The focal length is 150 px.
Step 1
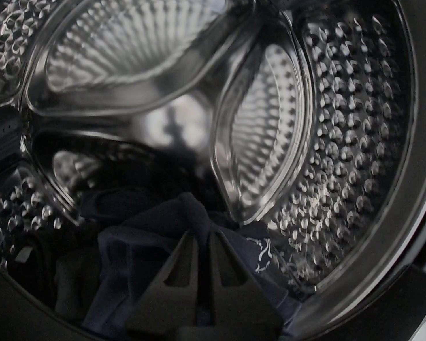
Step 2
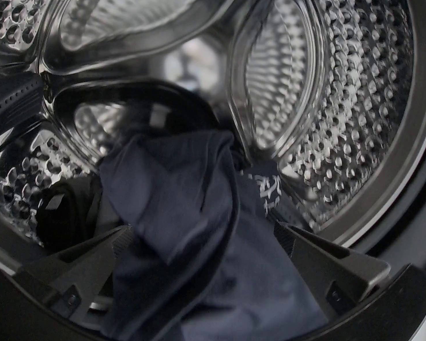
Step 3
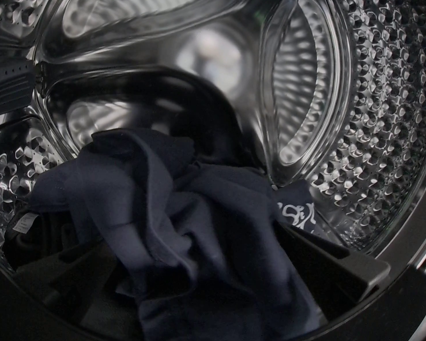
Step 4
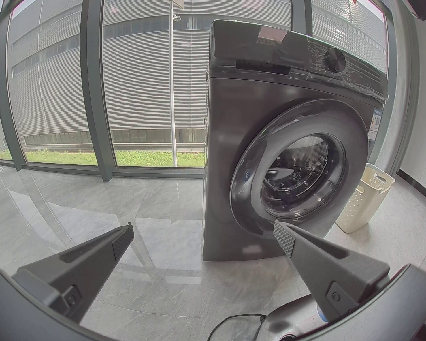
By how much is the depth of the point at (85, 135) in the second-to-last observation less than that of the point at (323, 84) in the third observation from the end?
6.6 cm.
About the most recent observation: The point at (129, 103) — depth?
91.6 cm.
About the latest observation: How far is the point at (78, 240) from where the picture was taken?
59.1 cm.
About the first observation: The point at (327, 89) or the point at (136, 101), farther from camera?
The point at (327, 89).
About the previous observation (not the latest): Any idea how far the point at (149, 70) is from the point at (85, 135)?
12.9 cm.
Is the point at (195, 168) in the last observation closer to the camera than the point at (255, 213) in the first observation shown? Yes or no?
No.
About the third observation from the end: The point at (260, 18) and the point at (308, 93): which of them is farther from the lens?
The point at (308, 93).
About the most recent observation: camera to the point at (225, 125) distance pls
31.5 cm.
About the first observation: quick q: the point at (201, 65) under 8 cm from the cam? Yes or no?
No.
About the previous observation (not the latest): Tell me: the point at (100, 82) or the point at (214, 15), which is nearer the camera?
The point at (214, 15).
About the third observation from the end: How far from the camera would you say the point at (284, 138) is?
30.5 cm.
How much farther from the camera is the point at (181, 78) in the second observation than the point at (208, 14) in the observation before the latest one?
6.4 cm.
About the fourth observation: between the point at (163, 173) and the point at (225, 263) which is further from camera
The point at (163, 173).
